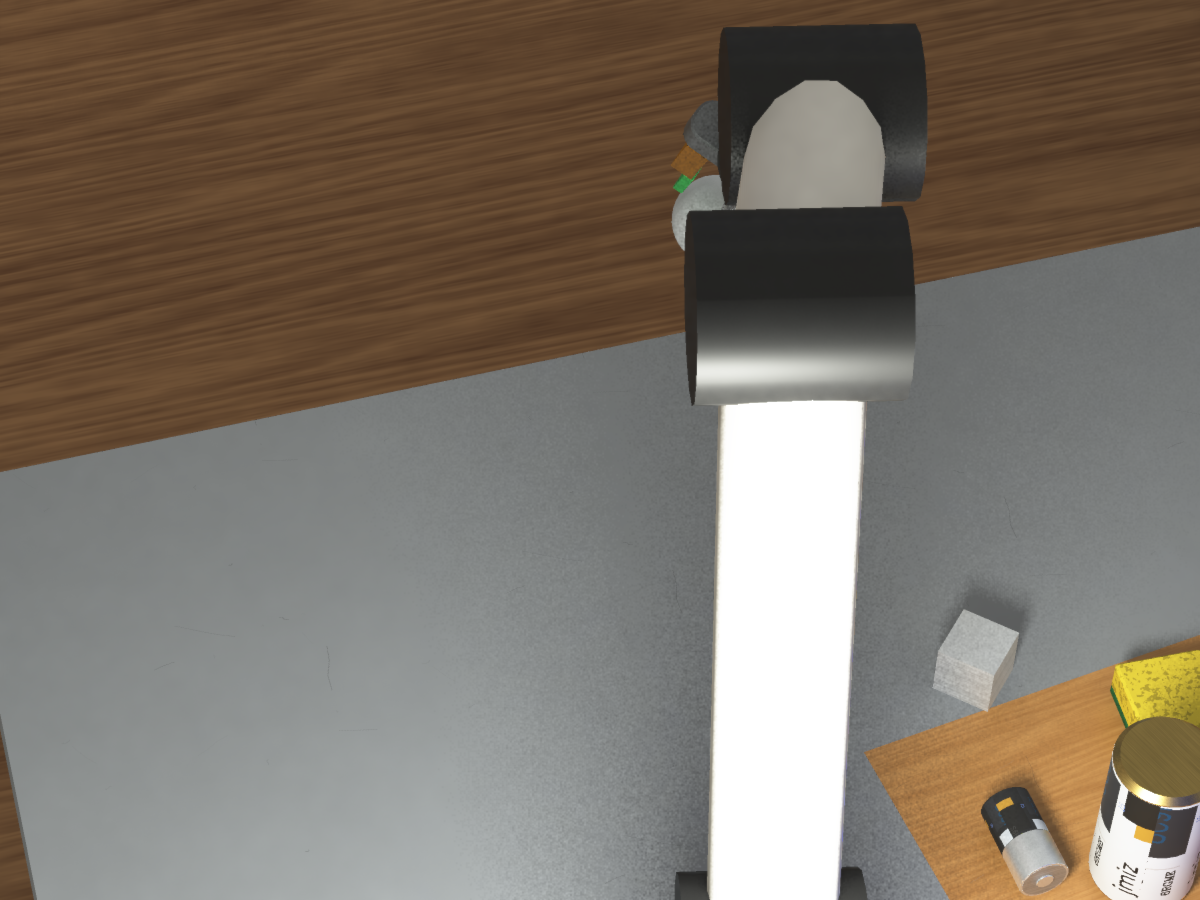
(1) Pick the nearer of the battery @ (1024, 841) and point (834, 262).
Solution: point (834, 262)
(2) Quick one: depth of the cube @ (975, 660) (m)? Just the number.
Solution: 2.03
(3) In this image, which is closer: the can @ (1149, 813) or point (1135, 450)?
Solution: can @ (1149, 813)
(4) Less than 3.3 m from the camera: is that where point (865, 146) is?
Solution: Yes.
